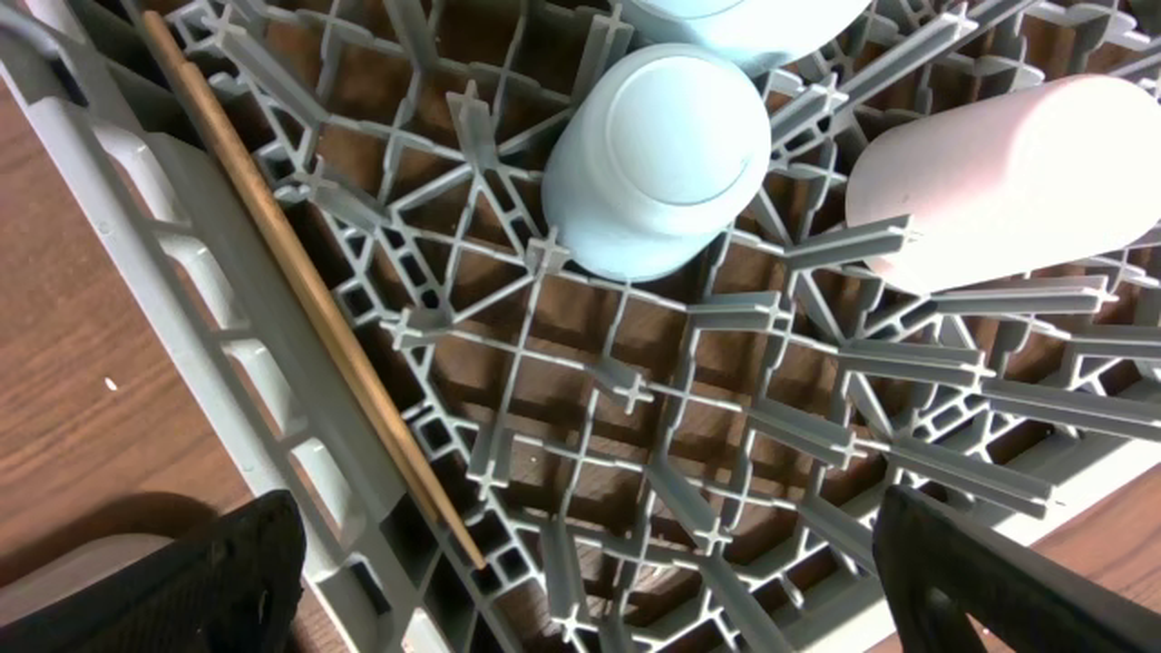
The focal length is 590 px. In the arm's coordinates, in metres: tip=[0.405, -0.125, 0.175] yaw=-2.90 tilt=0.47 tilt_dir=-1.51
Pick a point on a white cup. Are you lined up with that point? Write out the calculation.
White cup: at (659, 160)
Spot straight below the gripper: (541, 412)
Gap right in the picture ≈ 0.029 m
Gap up in the picture ≈ 0.085 m
Picture right, in the arm's axes = (cos(yaw), sin(yaw)) = (cos(-2.90), sin(-2.90)) = (-0.971, -0.239)
Picture up, in the arm's axes = (-sin(yaw), cos(yaw)) = (0.239, -0.971)
Move = gap right · picture right + gap up · picture up = 0.029 · (-0.971, -0.239) + 0.085 · (0.239, -0.971) = (-0.008, -0.089) m
Goal = tip + move = (0.405, -0.125) + (-0.008, -0.089) = (0.397, -0.214) m
Distance to move = √((-0.008)² + (-0.089)²) = 0.089 m
Lined up (within 0.02 m)? 0.089 ≥ 0.02, so no
